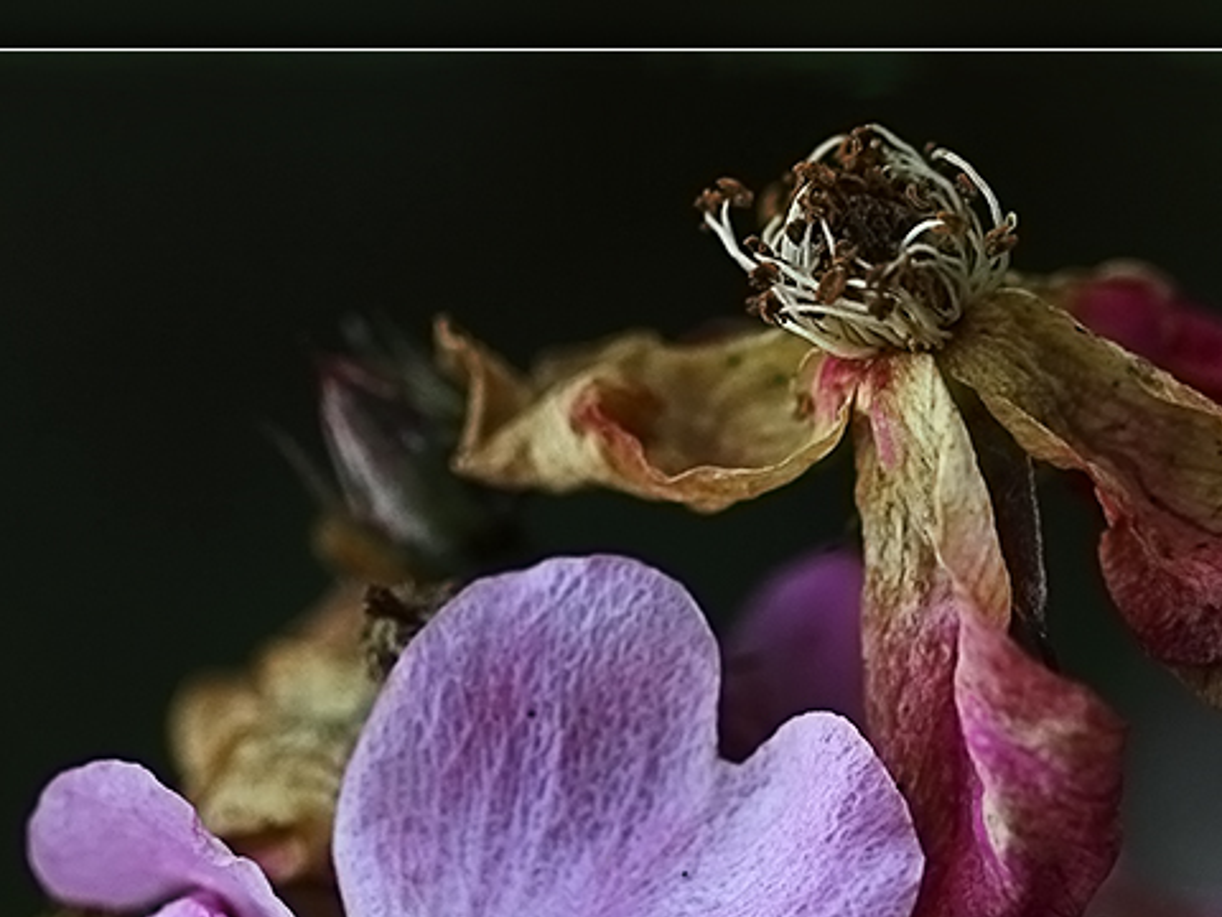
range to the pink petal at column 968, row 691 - 187 millimetres
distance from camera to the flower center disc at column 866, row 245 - 202 millimetres
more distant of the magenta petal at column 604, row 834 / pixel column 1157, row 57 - pixel column 1157, row 57
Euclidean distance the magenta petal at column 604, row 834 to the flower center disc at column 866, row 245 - 31 millimetres
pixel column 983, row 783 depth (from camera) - 186 millimetres
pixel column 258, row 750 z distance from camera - 215 millimetres
